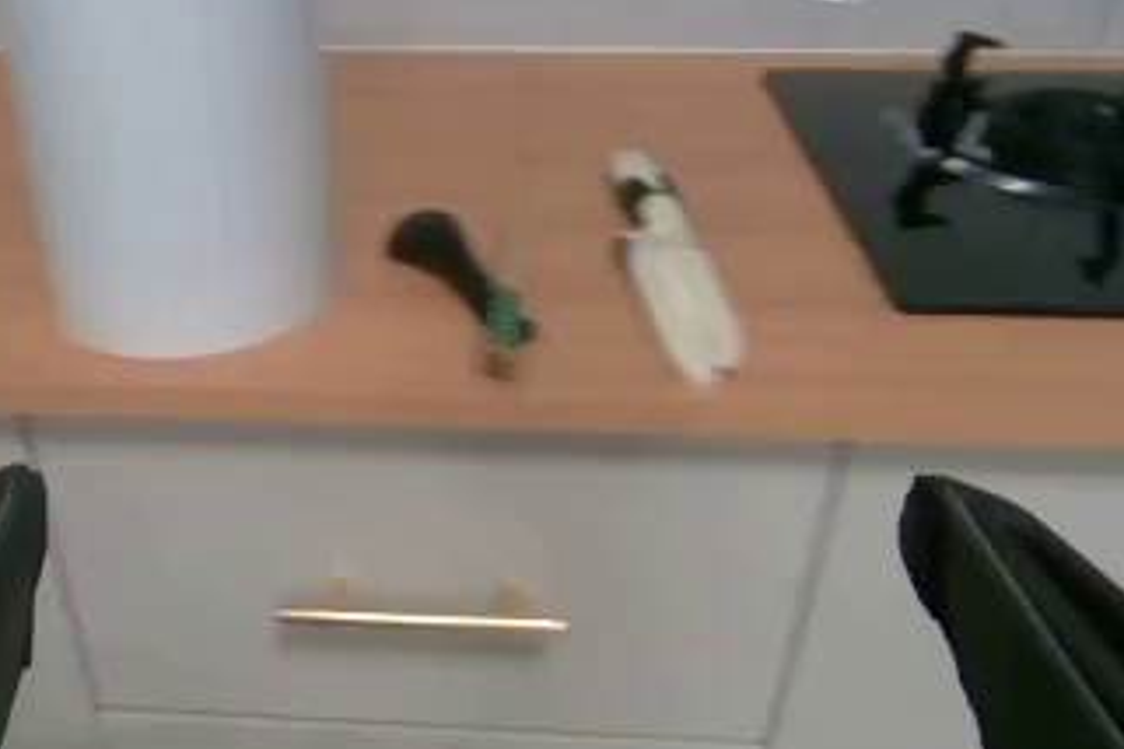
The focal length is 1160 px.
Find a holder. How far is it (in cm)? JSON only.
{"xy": [159, 117], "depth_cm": 47.1}
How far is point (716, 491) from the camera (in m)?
0.541
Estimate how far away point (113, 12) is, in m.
0.444
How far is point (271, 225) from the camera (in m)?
0.522
